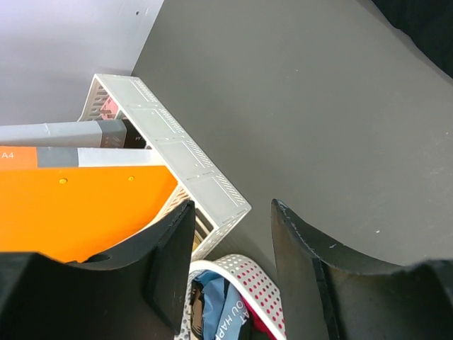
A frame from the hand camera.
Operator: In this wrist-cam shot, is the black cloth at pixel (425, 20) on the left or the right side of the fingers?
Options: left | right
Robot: right
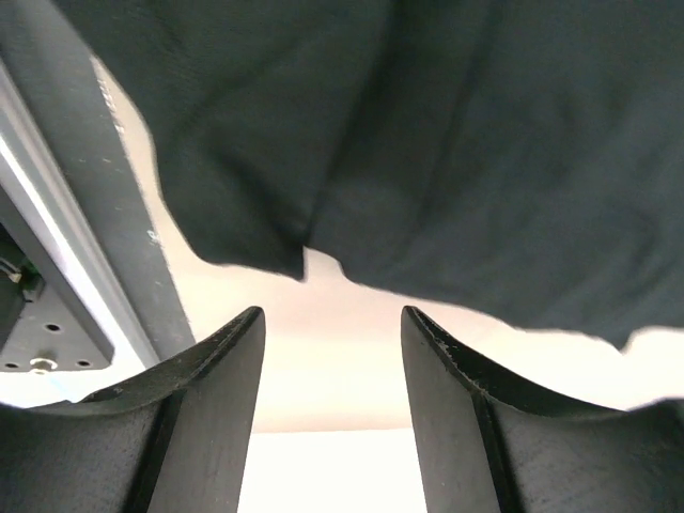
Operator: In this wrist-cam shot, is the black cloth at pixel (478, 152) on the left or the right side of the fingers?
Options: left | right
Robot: right
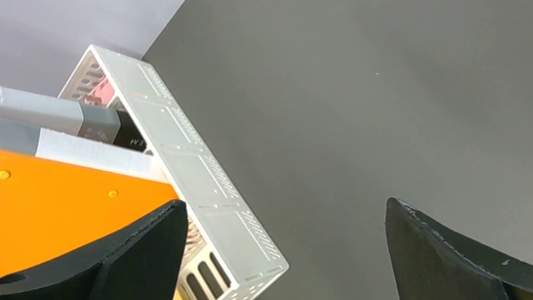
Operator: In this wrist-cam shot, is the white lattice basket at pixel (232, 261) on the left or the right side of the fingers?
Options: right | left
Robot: left
